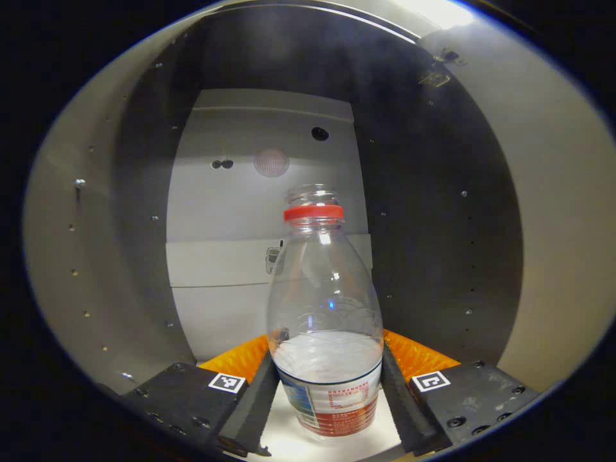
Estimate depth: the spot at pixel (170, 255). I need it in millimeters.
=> 268 mm
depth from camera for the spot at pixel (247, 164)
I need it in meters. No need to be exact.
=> 0.33 m
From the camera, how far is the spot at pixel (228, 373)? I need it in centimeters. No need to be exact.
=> 8 cm
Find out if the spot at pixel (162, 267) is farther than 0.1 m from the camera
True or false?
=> true
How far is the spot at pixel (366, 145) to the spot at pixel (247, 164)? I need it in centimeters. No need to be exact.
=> 24 cm
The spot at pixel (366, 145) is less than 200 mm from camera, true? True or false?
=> false
